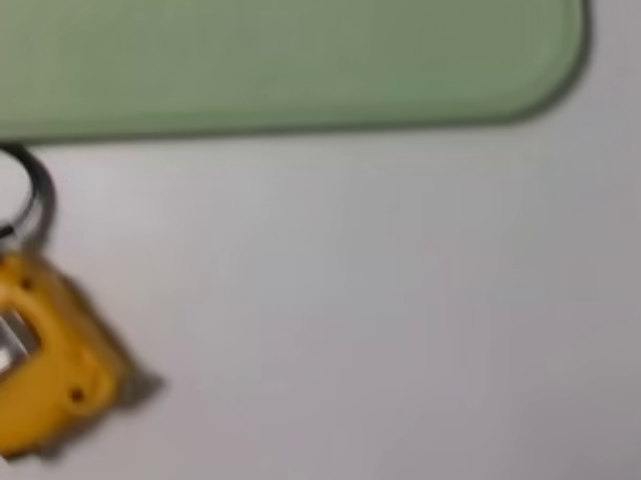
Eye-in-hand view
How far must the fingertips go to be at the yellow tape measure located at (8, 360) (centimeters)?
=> 29.9
